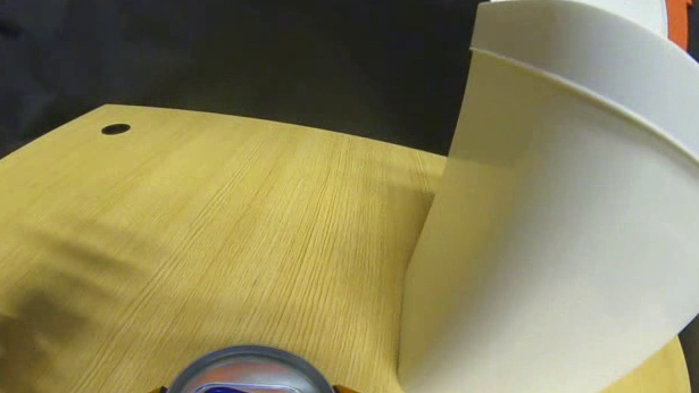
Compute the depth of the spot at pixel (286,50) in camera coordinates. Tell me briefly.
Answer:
The camera is 53.9cm from the spot at pixel (286,50).
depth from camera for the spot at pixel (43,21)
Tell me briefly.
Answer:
Close to 41.7cm.
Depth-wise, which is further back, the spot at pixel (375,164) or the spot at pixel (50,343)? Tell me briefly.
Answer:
I think the spot at pixel (375,164).
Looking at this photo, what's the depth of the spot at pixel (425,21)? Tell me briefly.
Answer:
That's 47.0cm.
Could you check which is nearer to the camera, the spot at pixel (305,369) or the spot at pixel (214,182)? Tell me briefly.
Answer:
The spot at pixel (305,369) is closer to the camera.
